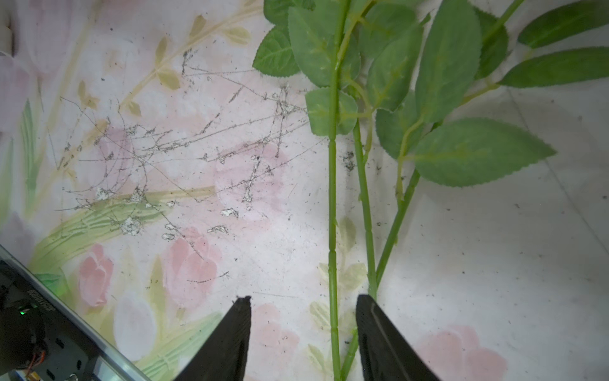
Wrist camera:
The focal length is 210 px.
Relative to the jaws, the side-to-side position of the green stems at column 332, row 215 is 22 millimetres right.
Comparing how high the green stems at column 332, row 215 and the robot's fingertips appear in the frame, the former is higher.
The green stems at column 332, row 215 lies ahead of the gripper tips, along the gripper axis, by 75 millimetres.
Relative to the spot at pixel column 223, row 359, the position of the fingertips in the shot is higher.
